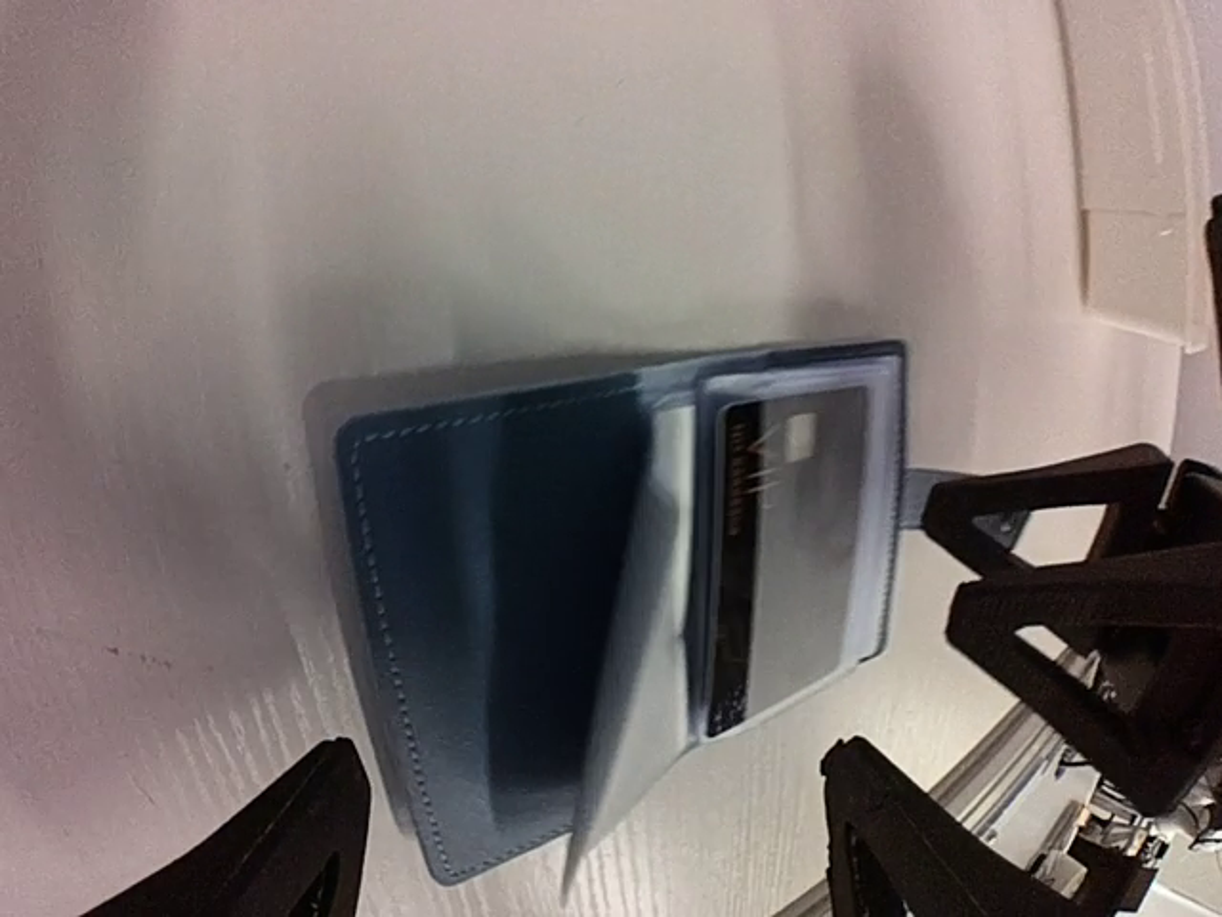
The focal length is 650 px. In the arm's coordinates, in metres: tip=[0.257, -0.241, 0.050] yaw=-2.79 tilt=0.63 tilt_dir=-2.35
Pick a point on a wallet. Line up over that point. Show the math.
Wallet: at (613, 564)
Where the gripper would land: (481, 674)
Offset right in the picture: about 0.031 m
Offset up in the picture: about 0.018 m
Picture right, in the arm's axes = (cos(yaw), sin(yaw)) = (cos(-2.79), sin(-2.79)) = (-0.939, -0.344)
Picture up, in the arm's axes = (-sin(yaw), cos(yaw)) = (0.344, -0.939)
Move = offset right * picture right + offset up * picture up = 0.031 * (-0.939, -0.344) + 0.018 * (0.344, -0.939) = (-0.023, -0.028) m
New position = tip + move = (0.257, -0.241) + (-0.023, -0.028) = (0.234, -0.269) m
Distance to move = sqrt((-0.023)^2 + (-0.028)^2) = 0.036 m
Lined up before moving (within 0.02 m)? 0.036 >= 0.02, so no
